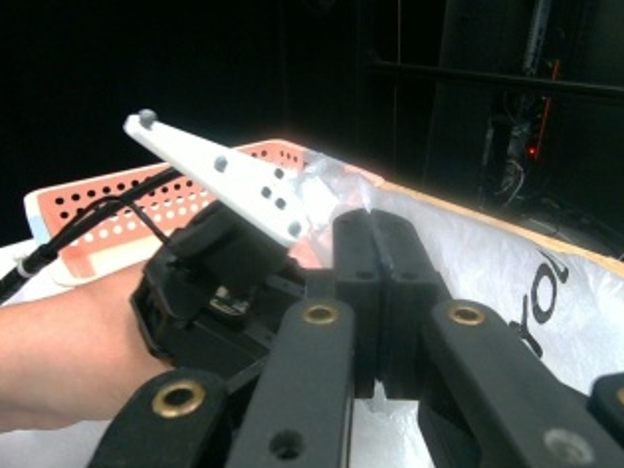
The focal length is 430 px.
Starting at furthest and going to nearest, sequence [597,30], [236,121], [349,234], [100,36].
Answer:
[597,30], [236,121], [100,36], [349,234]

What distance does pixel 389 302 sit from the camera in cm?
8.3

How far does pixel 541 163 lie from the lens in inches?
71.40

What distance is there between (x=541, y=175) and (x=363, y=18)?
1088 mm

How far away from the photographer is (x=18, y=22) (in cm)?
89.7

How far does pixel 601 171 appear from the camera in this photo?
1552 mm

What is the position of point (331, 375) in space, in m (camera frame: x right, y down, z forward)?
(0.003, 0.020, 0.060)

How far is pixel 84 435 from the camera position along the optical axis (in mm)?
275

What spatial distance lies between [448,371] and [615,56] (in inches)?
78.47

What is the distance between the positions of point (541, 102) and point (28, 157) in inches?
71.30

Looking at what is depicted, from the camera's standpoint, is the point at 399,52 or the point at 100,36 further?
the point at 399,52

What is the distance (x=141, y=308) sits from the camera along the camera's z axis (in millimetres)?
187

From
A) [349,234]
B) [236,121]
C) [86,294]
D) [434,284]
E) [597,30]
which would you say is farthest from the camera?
[597,30]

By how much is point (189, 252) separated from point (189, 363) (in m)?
0.046

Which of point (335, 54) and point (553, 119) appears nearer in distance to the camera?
point (335, 54)

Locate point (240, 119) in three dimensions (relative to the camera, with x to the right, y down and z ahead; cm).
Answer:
(-21.6, -34.8, 132.6)

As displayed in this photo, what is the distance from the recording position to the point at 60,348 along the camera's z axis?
194mm

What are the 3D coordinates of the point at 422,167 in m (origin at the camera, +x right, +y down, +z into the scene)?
(0.407, -0.243, 1.556)

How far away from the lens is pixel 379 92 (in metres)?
1.392

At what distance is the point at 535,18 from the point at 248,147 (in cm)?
165.5

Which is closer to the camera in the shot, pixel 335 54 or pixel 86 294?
pixel 86 294

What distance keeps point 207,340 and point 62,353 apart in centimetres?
7.2

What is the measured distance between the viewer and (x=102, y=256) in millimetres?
471
